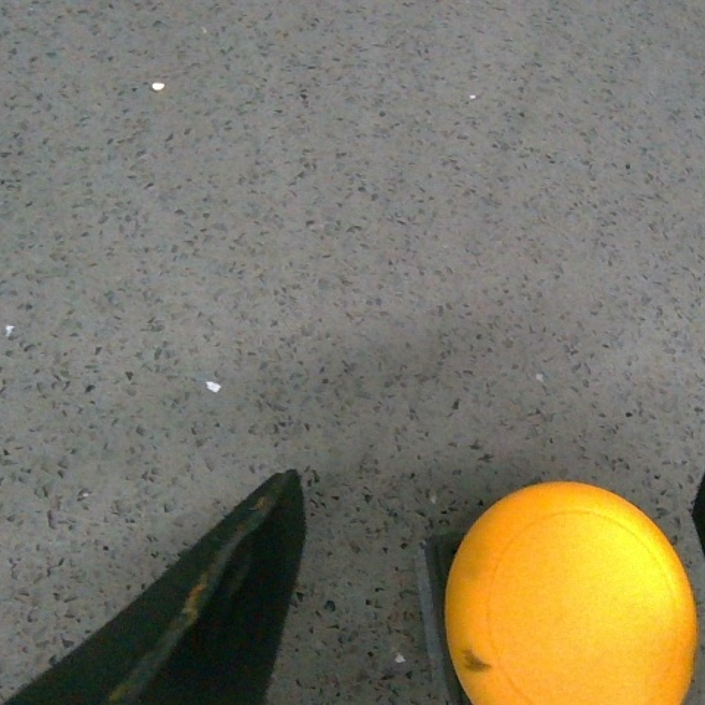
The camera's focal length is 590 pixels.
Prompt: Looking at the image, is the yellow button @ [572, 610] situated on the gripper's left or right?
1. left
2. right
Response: 2

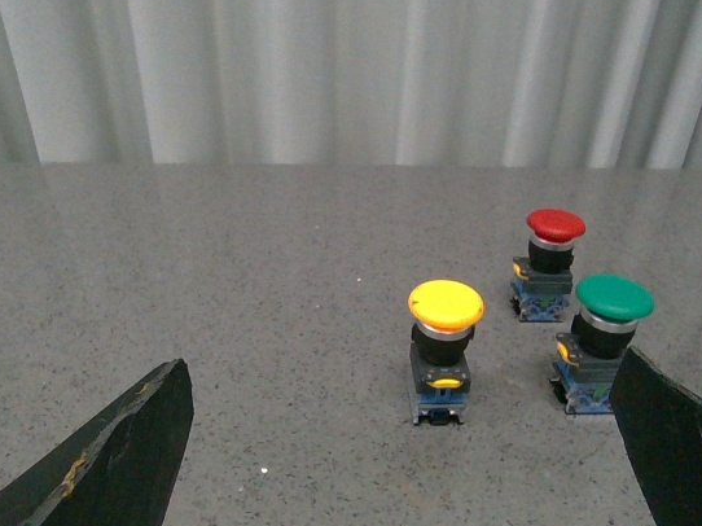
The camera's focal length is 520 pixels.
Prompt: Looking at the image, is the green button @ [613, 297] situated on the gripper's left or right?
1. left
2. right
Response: 2

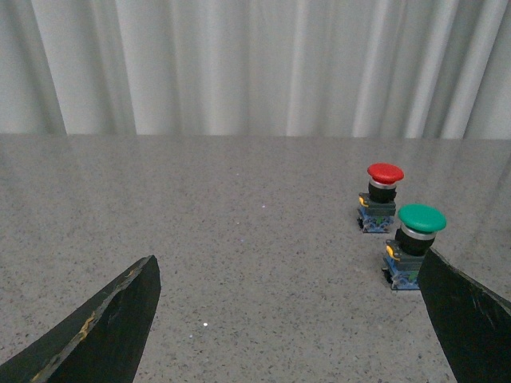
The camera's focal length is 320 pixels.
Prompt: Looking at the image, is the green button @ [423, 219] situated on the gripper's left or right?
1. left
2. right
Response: 2

